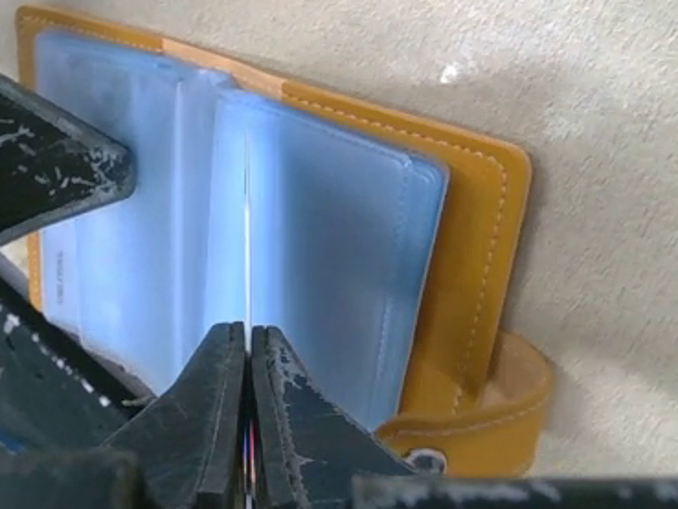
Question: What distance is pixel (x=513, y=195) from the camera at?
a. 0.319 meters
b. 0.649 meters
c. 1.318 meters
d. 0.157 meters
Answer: d. 0.157 meters

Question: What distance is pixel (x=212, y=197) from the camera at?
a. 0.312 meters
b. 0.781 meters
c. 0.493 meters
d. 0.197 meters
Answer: d. 0.197 meters

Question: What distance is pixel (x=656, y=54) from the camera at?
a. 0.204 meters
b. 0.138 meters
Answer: b. 0.138 meters

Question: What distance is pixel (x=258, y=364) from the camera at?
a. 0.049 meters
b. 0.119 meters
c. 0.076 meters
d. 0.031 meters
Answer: b. 0.119 meters

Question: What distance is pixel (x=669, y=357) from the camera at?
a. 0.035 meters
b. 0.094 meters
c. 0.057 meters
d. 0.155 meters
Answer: d. 0.155 meters

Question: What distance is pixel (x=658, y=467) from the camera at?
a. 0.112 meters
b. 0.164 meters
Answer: b. 0.164 meters

